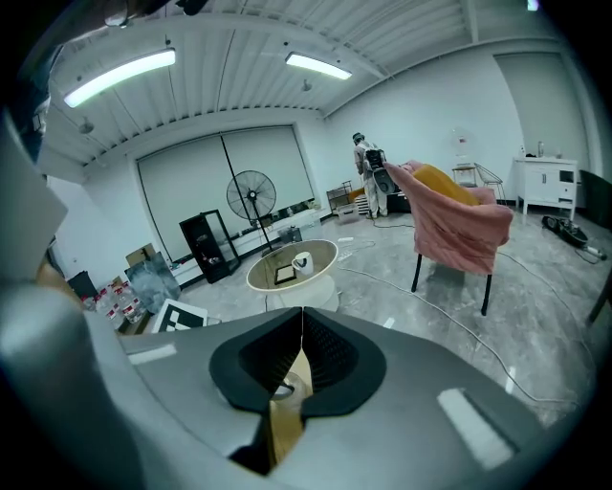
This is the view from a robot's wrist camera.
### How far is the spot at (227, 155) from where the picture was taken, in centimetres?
The spot at (227, 155) sits about 252.4 centimetres away.

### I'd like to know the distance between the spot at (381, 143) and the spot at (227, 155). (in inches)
They're about 132.1 inches apart.

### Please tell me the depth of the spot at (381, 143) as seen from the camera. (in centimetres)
Roughly 267.6 centimetres.

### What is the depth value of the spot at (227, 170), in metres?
The depth is 2.594 metres.

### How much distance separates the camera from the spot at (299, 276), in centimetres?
I'd estimate 72.4 centimetres.

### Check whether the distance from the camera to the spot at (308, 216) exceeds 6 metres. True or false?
False.

